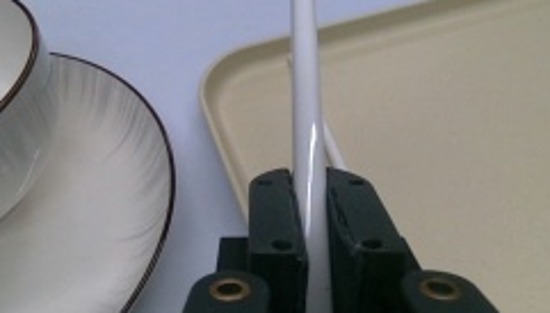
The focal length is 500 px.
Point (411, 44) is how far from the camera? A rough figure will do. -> Around 278 millimeters
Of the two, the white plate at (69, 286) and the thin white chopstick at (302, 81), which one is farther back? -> The white plate
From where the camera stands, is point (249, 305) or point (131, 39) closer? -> Point (249, 305)
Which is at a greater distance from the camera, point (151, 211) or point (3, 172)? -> Point (151, 211)
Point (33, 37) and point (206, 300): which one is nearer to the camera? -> Point (206, 300)
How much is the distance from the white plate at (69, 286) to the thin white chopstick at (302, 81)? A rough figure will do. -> Around 124 millimeters
